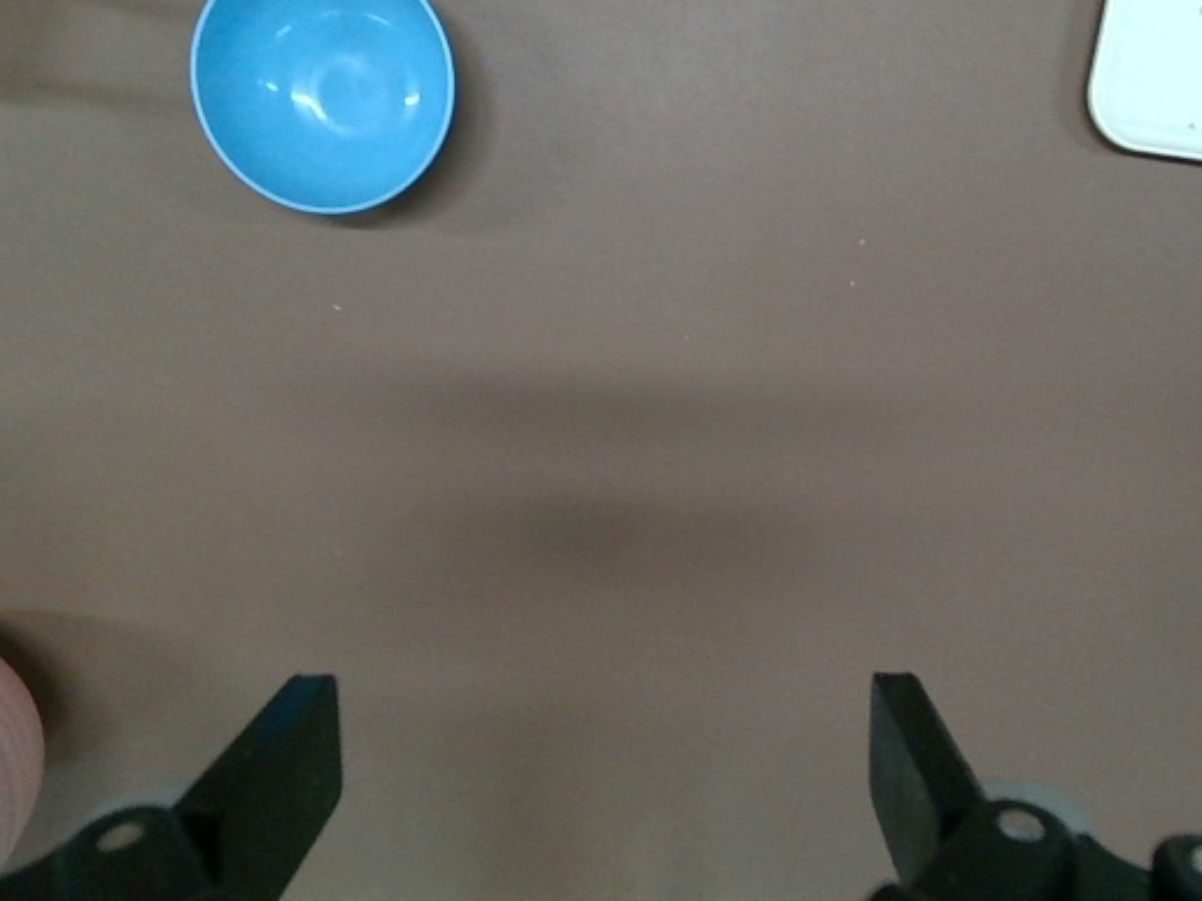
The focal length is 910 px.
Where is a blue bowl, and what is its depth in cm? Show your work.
Pixel: (322, 73)
Edge pixels: (192, 77), (453, 77)
Size in pixels = 453 - 192 = 261 px
Actual size ≈ 13.2 cm
Distance = focal length × actual size / size in pixels = 910 × 13.2 / 261 = 46.0 cm
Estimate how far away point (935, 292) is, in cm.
52.9
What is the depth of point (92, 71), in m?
0.51
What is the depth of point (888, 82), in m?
0.51
